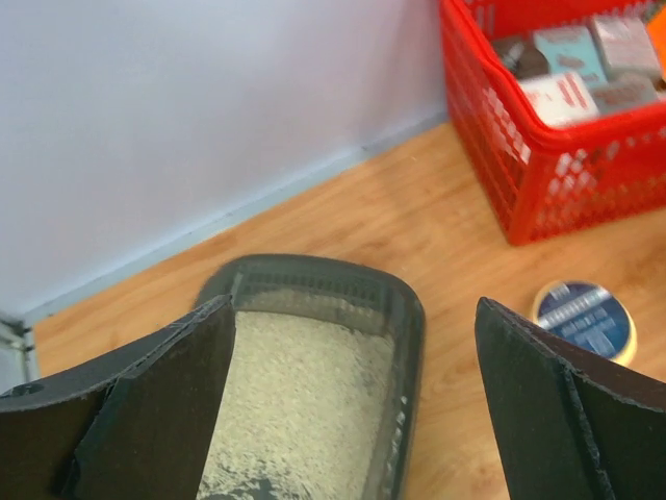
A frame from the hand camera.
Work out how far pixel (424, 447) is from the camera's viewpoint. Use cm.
46.0
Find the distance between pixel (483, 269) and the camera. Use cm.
55.2
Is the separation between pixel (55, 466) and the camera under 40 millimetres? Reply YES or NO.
NO
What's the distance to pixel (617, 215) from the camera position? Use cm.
53.1
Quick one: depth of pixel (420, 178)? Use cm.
64.0
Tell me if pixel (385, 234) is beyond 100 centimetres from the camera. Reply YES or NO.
NO
